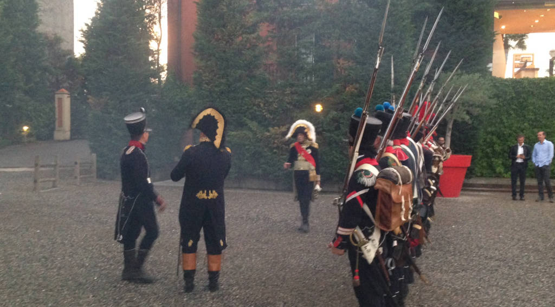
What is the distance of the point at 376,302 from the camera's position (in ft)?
14.3

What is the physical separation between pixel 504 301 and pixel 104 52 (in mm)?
14813

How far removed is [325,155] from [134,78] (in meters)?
6.69

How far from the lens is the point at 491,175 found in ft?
59.9

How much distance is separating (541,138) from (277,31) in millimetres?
7640

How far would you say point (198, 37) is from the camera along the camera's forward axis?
16109 millimetres

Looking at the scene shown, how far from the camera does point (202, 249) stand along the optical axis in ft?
26.4

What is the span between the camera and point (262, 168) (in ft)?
50.1

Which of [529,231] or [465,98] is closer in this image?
[529,231]

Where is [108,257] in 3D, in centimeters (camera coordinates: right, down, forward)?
(-223, 138, 749)

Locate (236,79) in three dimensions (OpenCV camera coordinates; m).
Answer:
(-1.15, -2.06, 15.90)

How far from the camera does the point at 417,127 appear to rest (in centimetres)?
776

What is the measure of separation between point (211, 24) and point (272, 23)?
1.77m

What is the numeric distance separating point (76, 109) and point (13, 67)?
474 centimetres

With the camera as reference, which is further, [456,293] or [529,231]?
[529,231]

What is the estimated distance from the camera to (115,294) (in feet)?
19.3

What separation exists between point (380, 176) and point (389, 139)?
1022 millimetres

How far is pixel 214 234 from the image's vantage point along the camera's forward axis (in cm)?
590

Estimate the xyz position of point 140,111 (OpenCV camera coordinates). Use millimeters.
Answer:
(-1605, -490, 6660)

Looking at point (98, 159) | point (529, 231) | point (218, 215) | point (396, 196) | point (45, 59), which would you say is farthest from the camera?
point (45, 59)

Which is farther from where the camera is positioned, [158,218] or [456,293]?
[158,218]

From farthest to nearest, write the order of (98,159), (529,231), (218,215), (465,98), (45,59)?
(45,59) → (98,159) → (465,98) → (529,231) → (218,215)
